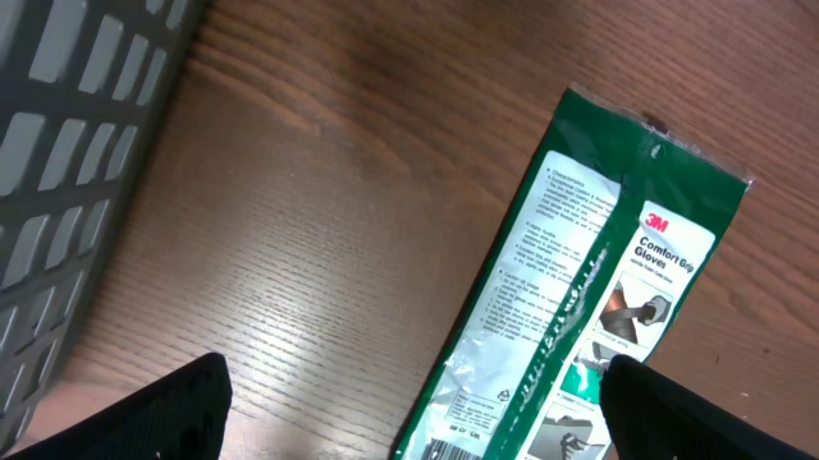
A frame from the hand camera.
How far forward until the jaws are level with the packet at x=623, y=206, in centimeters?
16.9cm or so.

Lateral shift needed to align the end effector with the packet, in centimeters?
About 13.2cm right, I think.

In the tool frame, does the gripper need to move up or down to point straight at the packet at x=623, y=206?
Go down.

